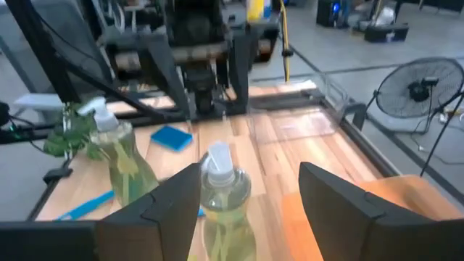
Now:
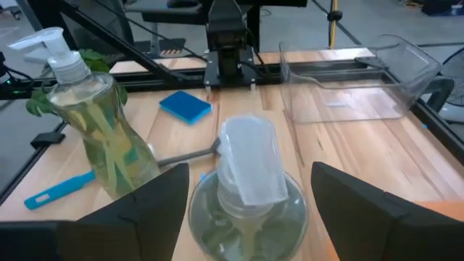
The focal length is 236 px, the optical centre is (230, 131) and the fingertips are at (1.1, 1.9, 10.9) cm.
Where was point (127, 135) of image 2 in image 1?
[137, 162]
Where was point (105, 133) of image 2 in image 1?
[124, 162]
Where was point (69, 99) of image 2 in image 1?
[103, 140]
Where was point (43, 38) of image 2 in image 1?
[93, 105]
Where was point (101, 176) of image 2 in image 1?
[119, 194]
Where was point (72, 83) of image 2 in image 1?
[109, 129]
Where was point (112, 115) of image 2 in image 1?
[129, 149]
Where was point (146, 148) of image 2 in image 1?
[150, 171]
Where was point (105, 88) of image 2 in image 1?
[127, 131]
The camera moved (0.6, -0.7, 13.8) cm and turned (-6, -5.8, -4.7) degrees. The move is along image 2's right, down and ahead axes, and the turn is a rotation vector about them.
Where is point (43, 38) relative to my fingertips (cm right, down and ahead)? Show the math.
Match in image 1: (93, 105)
Lens distortion: small
Without the rotation = (93, 105) rotated by (6, 5.8, 4.7) degrees = (124, 72)
Disparity in x = 124 - 43 = 81 px
Pixels from centre = 124 - 230 = -106 px
Depth = (focal length · move right - pixels from centre · move ahead) / disparity = (236 · 0.6 - (-106) · 13.8) / 81 = (141.6 - (-1462.8)) / 81 = 1604.4 / 81 = 19.8 cm
Right of the camera ≈ -15.9 cm
Down from the camera ≈ -7.9 cm
From the fingertips = (right, down, depth) - fingertips = (-15.9, -7.9, 19.8) - (1.1, 1.9, 10.9) = (-17.0, -9.8, 8.9) cm
If I closed now, would that point be between the fingertips? no
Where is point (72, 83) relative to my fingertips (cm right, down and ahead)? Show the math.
Match in image 1: (109, 129)
Lens distortion: small
Without the rotation = (109, 129) rotated by (6, 5.8, 4.7) degrees = (138, 96)
Disparity in x = 138 - 72 = 66 px
Pixels from centre = 138 - 230 = -92 px
Depth = (focal length · move right - pixels from centre · move ahead) / disparity = (236 · 0.6 - (-92) · 13.8) / 66 = (141.6 - (-1269.6)) / 66 = 1411.2 / 66 = 21.4 cm
Right of the camera ≈ -14.4 cm
Down from the camera ≈ -4.5 cm
From the fingertips = (right, down, depth) - fingertips = (-14.4, -4.5, 21.4) - (1.1, 1.9, 10.9) = (-15.5, -6.4, 10.5) cm
If I closed now, would that point be between the fingertips? no
